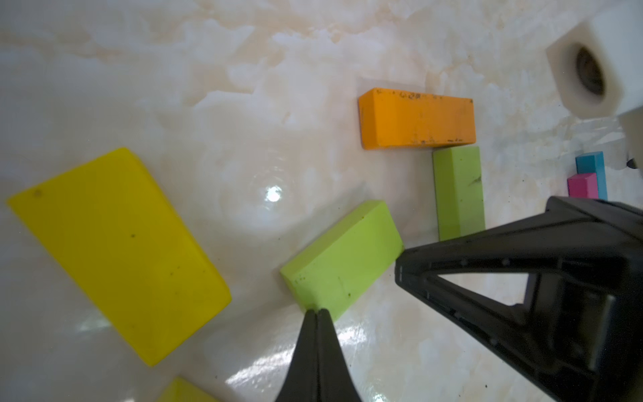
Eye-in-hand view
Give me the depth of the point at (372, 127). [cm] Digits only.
11.8
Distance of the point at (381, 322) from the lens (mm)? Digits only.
132
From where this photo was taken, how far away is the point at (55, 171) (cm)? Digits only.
7.3
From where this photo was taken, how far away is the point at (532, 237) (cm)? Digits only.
9.3
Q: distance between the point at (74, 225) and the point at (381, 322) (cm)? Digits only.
14.1
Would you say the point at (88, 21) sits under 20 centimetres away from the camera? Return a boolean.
true
